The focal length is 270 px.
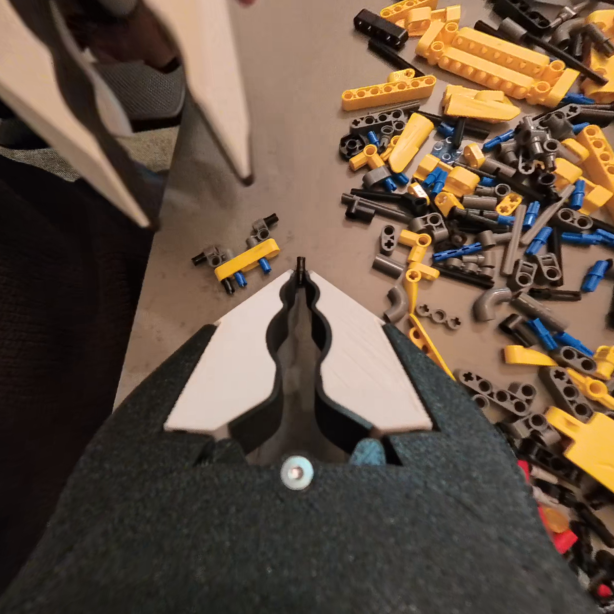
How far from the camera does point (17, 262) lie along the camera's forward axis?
0.181 metres

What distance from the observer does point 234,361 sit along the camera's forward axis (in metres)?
0.082

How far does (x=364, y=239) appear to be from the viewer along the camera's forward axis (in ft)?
0.514

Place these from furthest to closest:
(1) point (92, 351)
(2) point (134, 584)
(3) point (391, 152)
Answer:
(1) point (92, 351) → (3) point (391, 152) → (2) point (134, 584)

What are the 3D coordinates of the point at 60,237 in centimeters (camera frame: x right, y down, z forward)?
(-19.2, -5.5, 20.9)

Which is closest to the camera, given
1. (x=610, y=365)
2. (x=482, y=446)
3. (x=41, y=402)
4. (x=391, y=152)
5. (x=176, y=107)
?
(x=482, y=446)

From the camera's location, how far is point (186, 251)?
169 millimetres

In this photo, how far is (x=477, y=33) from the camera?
16.2 centimetres

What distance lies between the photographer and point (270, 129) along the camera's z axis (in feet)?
0.584

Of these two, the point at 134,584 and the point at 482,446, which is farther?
the point at 482,446

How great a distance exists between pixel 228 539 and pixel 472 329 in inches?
5.49

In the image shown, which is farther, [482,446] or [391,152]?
[391,152]

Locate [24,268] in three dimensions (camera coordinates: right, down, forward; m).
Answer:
(-0.193, -0.027, 0.183)

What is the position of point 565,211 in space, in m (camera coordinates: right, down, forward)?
(0.131, -0.049, 0.139)

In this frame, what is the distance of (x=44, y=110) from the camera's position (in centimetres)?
7.7

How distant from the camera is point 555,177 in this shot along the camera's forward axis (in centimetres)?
14.0

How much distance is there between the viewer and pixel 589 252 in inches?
5.54

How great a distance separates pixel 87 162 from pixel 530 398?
195 mm

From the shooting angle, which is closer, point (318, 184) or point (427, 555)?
point (427, 555)

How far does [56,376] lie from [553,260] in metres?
0.311

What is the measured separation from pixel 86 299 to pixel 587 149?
13.20 inches

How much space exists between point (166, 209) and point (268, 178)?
7.0 cm

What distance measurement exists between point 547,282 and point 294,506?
156mm
